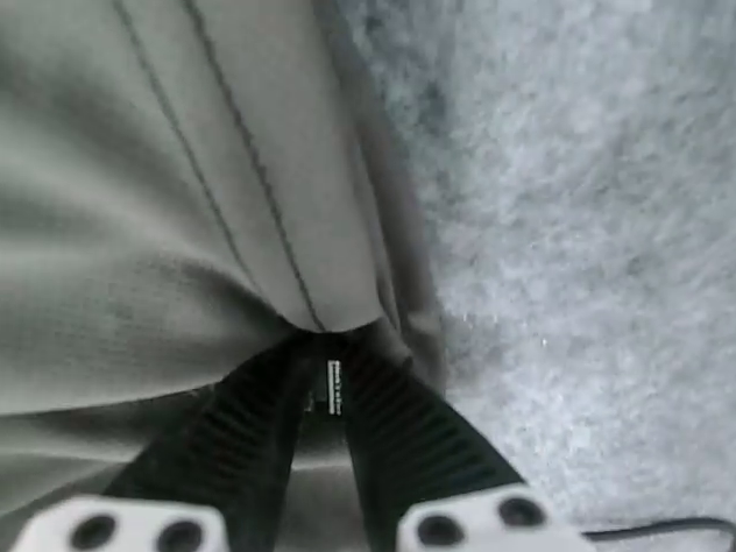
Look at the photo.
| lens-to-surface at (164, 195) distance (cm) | 10 |
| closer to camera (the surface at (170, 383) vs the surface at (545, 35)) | surface at (545, 35) |
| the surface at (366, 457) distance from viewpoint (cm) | 9 |
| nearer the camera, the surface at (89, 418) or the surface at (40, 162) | surface at (40, 162) |
